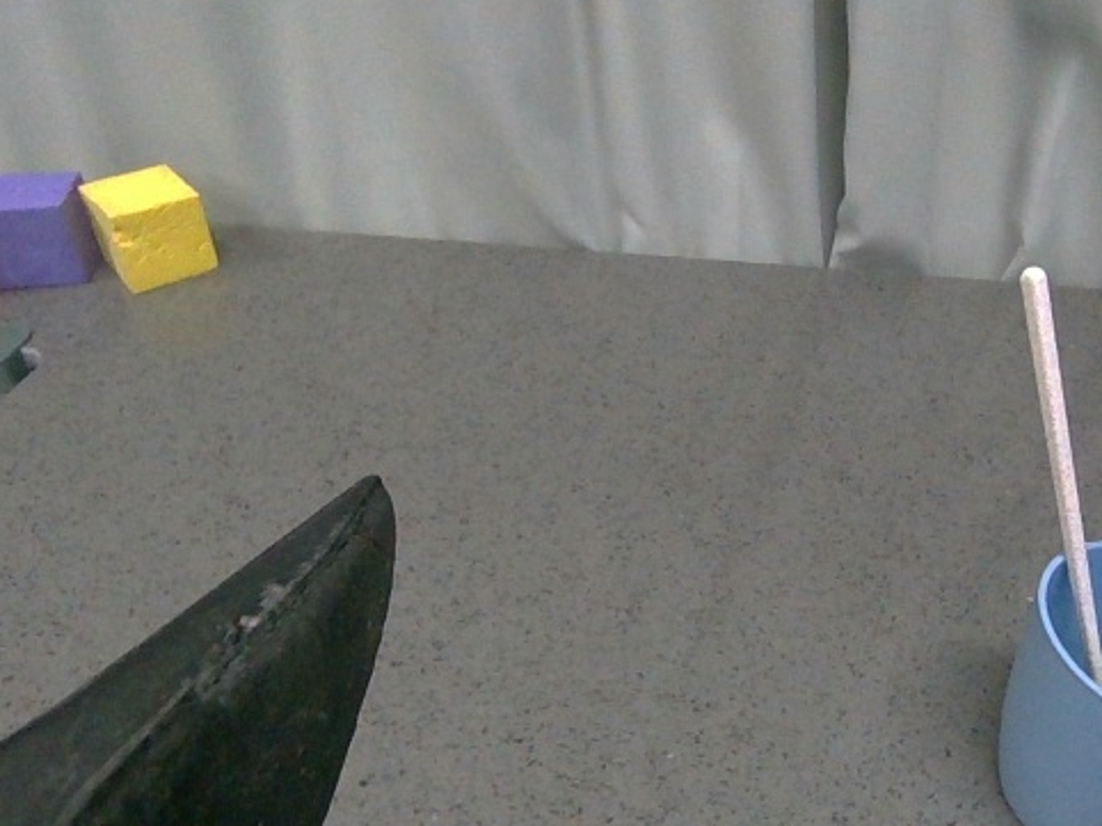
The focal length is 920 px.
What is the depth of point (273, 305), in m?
0.630
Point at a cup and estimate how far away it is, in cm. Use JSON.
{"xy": [1098, 733], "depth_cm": 28.5}
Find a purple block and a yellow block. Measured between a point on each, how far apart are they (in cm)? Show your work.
Purple block: pixel (28, 227), depth ~ 60.7 cm
Yellow block: pixel (149, 223), depth ~ 61.6 cm
Offset in the image plane ~ 7.7 cm
Depth offset = 61.6 - 60.7 = 0.9 cm
Distance = sqrt(offset in the image plane**2 + depth offset**2) = sqrt(7.7**2 + 0.9**2) = 7.8 cm
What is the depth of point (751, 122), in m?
0.647
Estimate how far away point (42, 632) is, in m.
0.394
